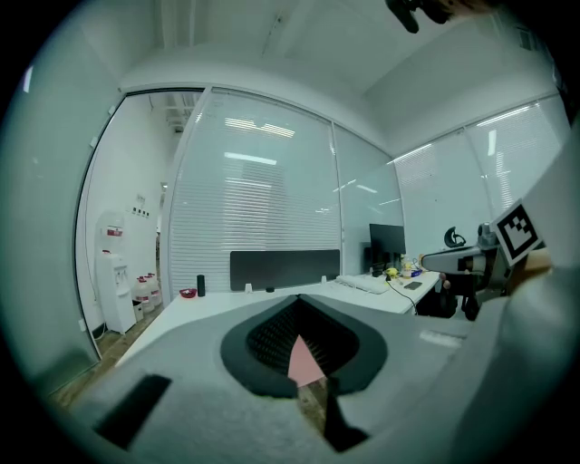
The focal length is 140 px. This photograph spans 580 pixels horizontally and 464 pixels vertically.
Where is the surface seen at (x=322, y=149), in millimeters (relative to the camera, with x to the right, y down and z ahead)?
(255, -717, 1140)

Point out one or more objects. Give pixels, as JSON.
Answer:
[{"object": "mat", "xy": [306, 361]}]

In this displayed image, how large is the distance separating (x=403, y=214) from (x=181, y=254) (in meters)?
2.455

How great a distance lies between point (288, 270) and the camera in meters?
0.870

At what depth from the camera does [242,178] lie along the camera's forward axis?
2.754 feet

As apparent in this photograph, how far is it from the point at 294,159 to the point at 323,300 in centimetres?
108.8

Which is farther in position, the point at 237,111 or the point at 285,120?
the point at 285,120

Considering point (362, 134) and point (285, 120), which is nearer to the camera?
point (285, 120)

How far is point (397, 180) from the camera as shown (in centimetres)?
170.3

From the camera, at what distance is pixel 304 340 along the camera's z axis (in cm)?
9.6

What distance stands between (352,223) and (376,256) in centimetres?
36.8

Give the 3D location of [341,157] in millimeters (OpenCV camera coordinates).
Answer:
(465, -707, 1233)

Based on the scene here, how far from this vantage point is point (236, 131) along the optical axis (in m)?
0.844

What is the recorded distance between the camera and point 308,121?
1.122m

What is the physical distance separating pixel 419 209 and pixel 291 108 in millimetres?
1988

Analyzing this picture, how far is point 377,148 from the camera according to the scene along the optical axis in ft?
5.167

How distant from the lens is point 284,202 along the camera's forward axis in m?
0.941

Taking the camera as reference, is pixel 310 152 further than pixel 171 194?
Yes
